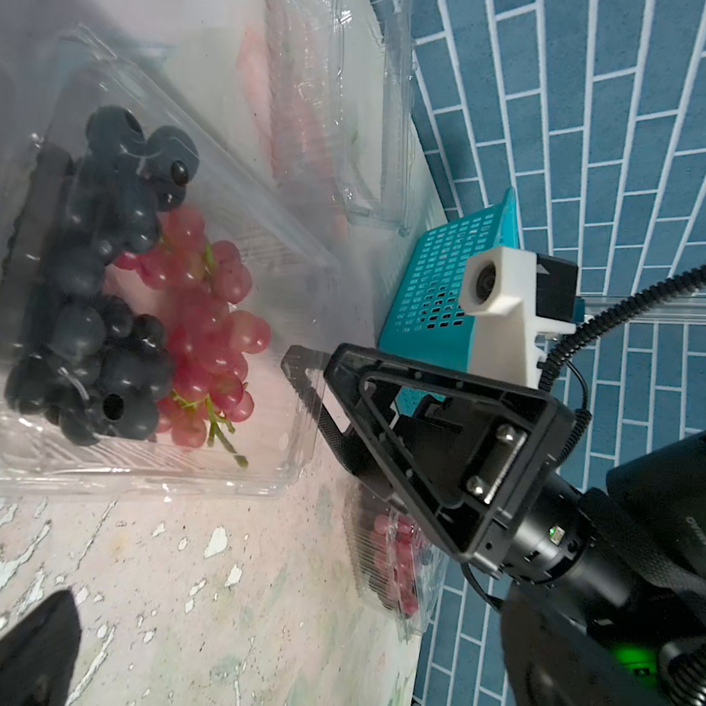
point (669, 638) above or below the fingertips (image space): below
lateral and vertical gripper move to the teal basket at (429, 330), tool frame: 139 mm right, 94 mm down
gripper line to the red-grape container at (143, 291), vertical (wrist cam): 25 mm up
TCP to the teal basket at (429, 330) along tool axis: 328 mm
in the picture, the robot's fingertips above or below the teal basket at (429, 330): below
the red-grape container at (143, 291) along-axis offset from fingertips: 111 mm
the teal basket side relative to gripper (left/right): right
